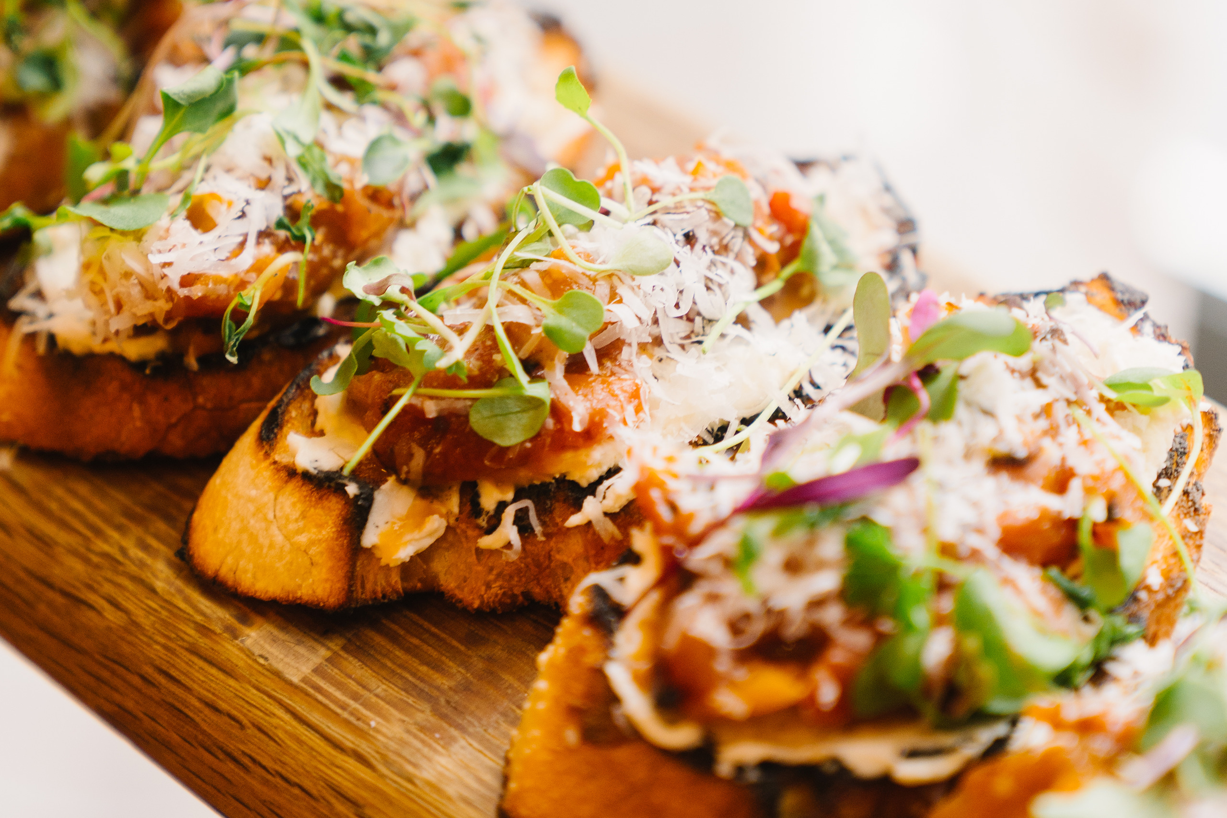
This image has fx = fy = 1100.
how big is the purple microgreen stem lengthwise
1.9 cm
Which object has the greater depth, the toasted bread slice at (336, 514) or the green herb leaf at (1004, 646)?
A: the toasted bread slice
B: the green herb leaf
A
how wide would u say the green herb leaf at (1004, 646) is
1.3 cm
